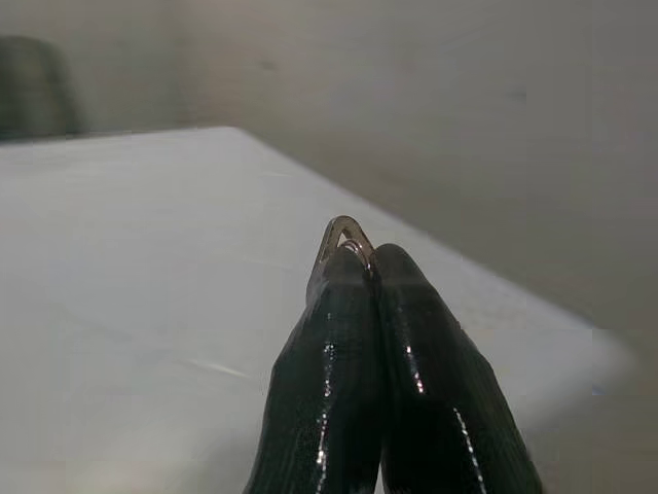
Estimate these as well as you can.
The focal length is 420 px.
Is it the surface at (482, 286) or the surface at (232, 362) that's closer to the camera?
The surface at (232, 362).
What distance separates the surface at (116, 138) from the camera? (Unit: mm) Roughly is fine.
837 millimeters.
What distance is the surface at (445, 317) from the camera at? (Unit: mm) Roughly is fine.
68 millimeters.
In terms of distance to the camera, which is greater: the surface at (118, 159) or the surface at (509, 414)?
The surface at (118, 159).
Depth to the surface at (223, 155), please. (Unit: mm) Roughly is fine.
771 millimeters.
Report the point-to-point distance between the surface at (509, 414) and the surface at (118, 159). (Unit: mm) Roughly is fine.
865 millimeters.
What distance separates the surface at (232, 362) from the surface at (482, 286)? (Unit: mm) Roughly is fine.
181 millimeters.
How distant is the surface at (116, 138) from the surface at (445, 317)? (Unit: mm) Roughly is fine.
918 millimeters.
